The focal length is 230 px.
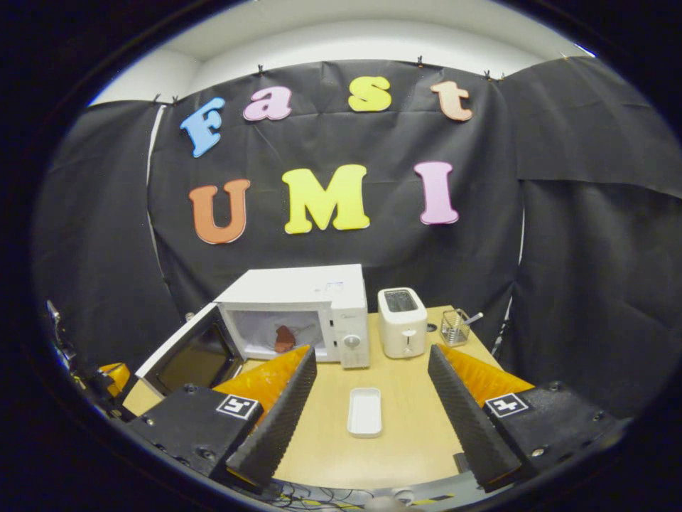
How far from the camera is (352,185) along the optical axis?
0.93 metres

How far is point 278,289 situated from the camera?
62.2cm

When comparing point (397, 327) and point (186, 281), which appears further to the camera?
point (186, 281)

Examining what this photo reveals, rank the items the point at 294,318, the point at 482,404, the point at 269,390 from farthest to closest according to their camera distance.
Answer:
the point at 294,318 > the point at 269,390 > the point at 482,404

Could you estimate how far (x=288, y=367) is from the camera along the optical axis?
11.2 centimetres

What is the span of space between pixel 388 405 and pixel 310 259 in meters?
0.73

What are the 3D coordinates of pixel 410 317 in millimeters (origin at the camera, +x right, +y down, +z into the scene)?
(189, 190, 580)

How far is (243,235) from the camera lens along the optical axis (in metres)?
0.96

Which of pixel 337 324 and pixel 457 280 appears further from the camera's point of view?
pixel 457 280

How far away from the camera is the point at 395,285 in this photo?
0.99 metres

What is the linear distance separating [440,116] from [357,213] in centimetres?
67.7

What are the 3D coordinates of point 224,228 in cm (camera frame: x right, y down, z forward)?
(-53.1, -14.3, 93.8)

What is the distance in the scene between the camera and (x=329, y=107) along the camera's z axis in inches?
32.70

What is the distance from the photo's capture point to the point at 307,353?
0.13 meters

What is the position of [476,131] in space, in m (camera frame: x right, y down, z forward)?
(0.610, -0.673, 0.778)

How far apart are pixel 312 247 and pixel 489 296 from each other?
2.995ft

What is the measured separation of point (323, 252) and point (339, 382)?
616 mm

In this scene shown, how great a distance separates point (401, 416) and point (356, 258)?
0.72 m

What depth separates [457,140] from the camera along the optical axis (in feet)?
2.68

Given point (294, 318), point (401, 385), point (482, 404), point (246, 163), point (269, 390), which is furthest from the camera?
point (246, 163)

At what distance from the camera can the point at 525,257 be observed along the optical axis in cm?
85.0

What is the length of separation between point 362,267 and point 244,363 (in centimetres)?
64.7
